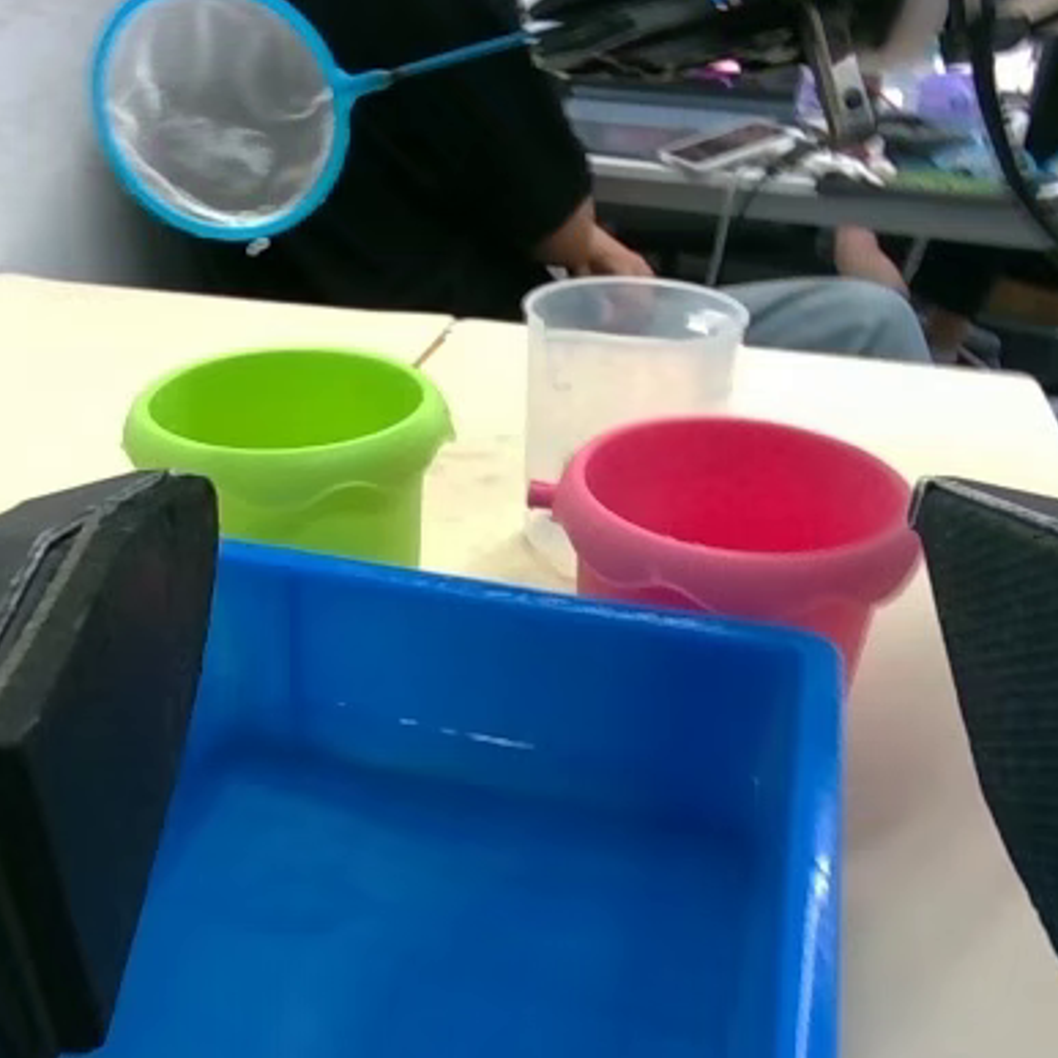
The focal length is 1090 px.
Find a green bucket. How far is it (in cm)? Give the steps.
Position in the image: (334, 463)
Edge pixels: (130, 416), (426, 467)
Span in the image = √((426 - 130)² + (467 - 416)²) = 300 px
Actual span ≈ 10.5 cm
Depth = focal length · actual span / span in the image = 1090 · 10.5 / 300 = 38.1 cm
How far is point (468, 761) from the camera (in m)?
0.330
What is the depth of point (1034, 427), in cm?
63.8
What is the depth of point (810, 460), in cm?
38.7
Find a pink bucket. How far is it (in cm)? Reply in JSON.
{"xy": [706, 512], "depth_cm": 40.8}
